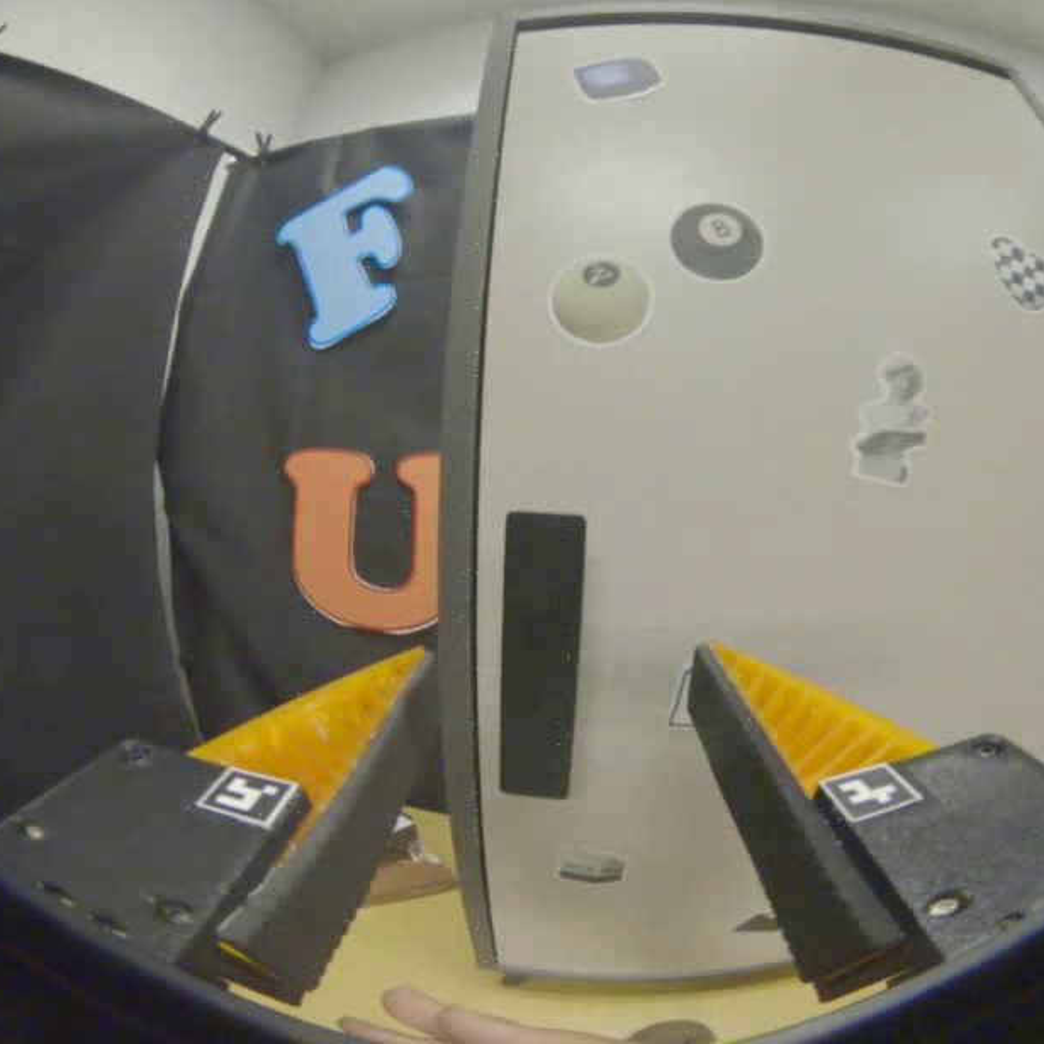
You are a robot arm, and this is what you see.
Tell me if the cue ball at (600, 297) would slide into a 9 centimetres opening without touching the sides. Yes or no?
yes
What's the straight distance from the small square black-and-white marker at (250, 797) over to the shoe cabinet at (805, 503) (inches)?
8.7 inches or so.
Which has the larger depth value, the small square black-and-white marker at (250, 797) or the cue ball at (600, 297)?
Farther: the cue ball
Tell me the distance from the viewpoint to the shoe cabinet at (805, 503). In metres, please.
Looks like 0.214 metres.
